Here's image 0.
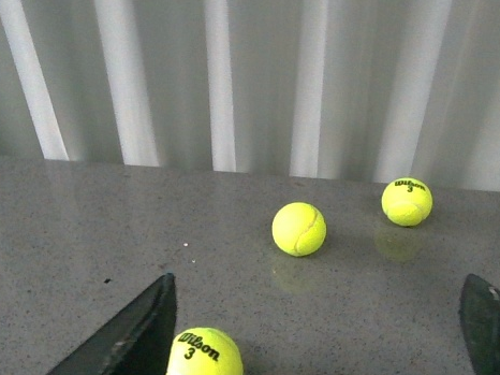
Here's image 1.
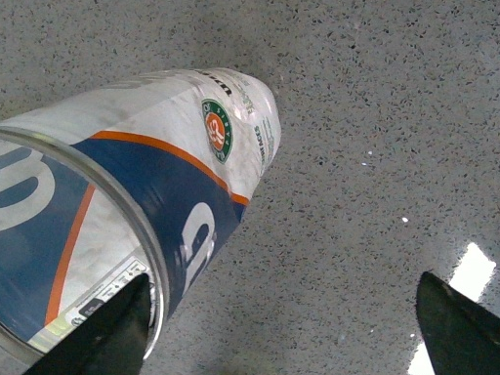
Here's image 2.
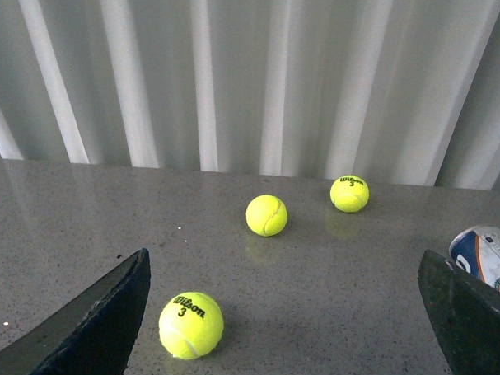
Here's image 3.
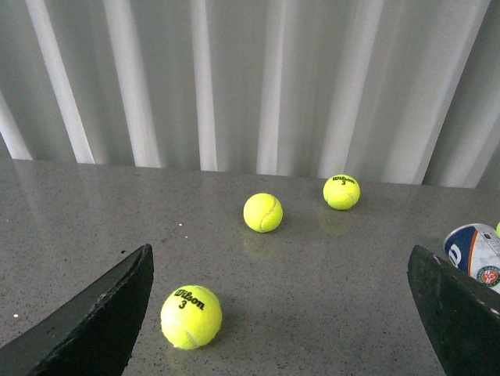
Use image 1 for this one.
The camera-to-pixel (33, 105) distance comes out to 325 mm.
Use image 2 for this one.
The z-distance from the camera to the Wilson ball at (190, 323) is 318 mm.
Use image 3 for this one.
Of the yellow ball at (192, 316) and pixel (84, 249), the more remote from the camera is pixel (84, 249).
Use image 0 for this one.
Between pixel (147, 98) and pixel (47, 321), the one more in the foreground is pixel (47, 321).
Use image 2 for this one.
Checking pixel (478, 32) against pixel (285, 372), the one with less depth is pixel (285, 372).
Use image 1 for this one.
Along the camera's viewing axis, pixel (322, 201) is 297 mm out.
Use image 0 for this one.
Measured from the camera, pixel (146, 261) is 520 mm away.
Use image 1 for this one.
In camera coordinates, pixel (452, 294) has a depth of 89 mm.
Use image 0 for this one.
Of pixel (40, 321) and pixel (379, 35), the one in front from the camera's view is pixel (40, 321).
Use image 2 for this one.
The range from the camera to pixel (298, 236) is 540 mm.
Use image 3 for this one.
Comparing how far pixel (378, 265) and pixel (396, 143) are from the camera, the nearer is pixel (378, 265).
